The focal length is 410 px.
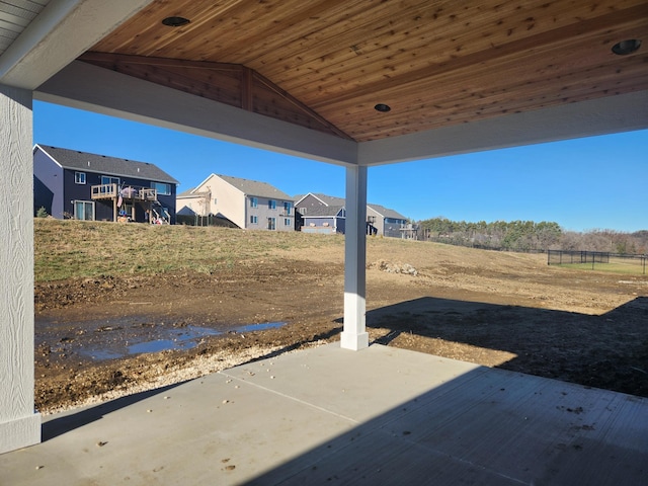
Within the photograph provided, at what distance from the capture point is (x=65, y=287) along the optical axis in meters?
11.6

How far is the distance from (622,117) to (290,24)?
297 cm

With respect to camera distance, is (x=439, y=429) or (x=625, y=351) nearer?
(x=439, y=429)

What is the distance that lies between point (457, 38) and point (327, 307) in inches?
329

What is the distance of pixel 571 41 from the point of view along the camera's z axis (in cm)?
302

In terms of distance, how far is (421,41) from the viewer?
3.29 metres

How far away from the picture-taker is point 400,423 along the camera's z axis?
136 inches

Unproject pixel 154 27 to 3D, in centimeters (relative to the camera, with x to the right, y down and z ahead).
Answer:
(-122, -155, 297)

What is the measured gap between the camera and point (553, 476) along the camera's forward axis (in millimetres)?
2689

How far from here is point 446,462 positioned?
286cm

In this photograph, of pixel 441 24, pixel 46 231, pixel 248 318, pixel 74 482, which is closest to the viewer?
pixel 74 482

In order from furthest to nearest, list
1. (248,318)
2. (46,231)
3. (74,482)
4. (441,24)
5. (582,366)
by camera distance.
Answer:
1. (46,231)
2. (248,318)
3. (582,366)
4. (441,24)
5. (74,482)

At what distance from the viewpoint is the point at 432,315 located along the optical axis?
31.3 feet

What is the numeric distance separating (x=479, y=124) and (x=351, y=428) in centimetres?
334

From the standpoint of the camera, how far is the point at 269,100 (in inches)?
170

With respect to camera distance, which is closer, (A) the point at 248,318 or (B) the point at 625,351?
(B) the point at 625,351

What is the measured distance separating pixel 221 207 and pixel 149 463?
3594 cm

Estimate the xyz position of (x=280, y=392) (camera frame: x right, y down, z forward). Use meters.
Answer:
(-0.43, 1.50, 4.16)

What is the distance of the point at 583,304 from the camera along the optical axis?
12.0 m

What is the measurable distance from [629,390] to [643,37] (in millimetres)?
3848

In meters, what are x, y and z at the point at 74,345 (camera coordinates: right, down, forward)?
(-3.97, 1.64, 6.59)

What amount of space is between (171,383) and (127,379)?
0.68 m

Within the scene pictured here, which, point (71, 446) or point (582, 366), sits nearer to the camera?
point (71, 446)
